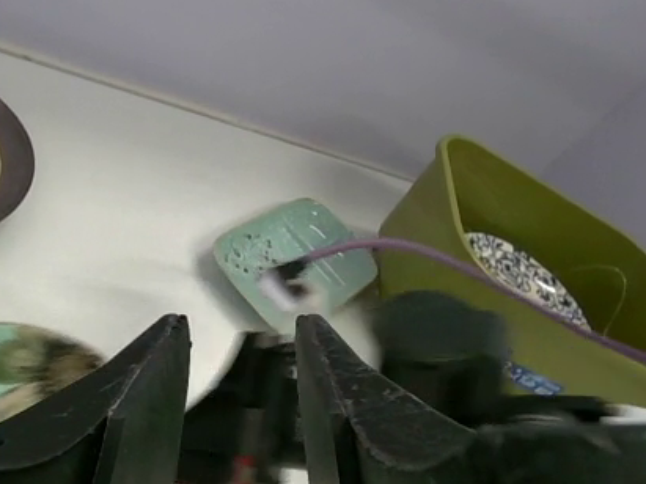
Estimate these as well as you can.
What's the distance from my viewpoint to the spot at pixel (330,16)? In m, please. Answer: 0.761 meters
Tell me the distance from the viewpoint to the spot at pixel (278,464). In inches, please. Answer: 14.4 inches
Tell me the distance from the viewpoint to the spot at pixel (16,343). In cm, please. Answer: 42.9 centimeters
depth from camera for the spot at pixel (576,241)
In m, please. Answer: 0.862 meters
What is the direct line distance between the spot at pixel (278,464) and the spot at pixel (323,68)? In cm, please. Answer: 57.9 centimeters
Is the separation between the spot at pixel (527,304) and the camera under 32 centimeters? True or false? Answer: false
